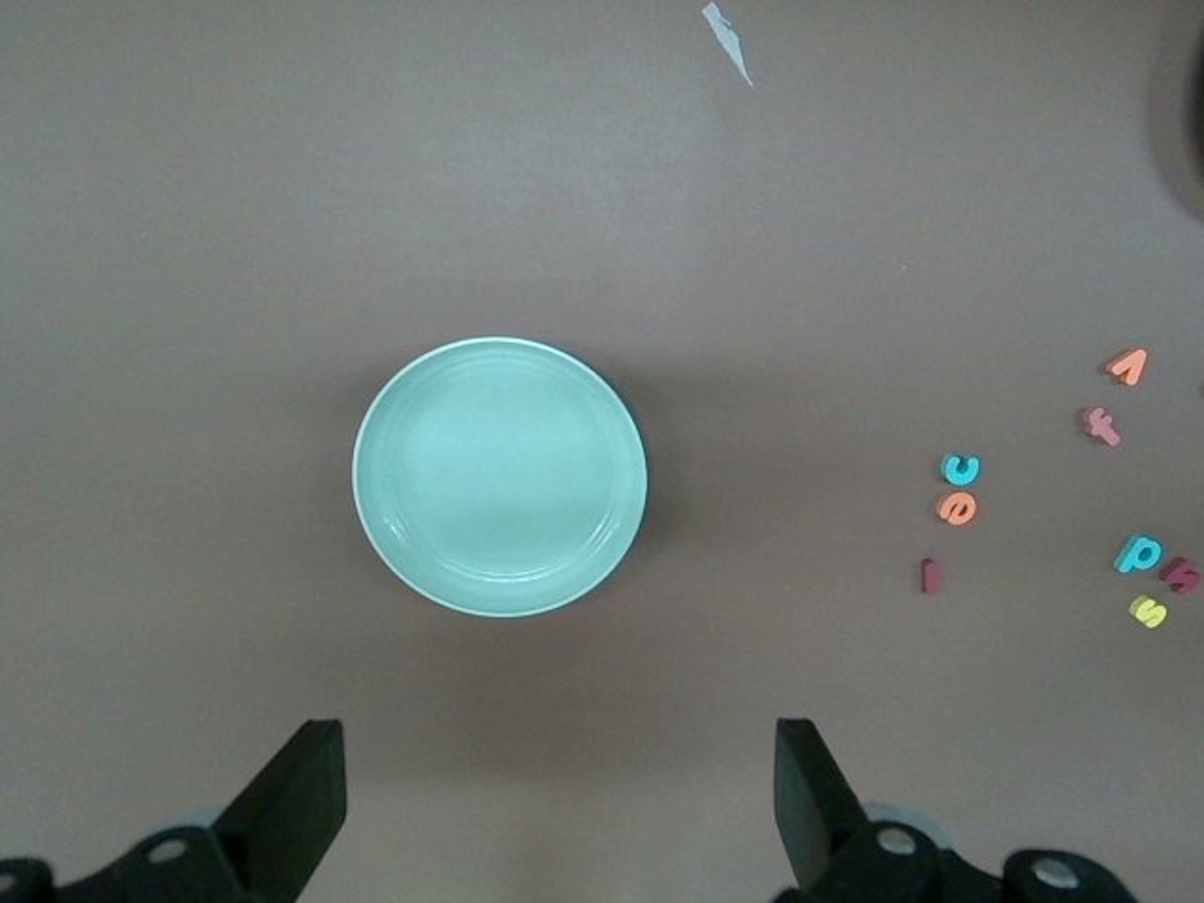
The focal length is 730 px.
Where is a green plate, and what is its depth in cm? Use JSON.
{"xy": [499, 471], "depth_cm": 51.2}
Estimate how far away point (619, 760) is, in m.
0.59
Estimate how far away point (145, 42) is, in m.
0.44
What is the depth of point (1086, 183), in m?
0.48
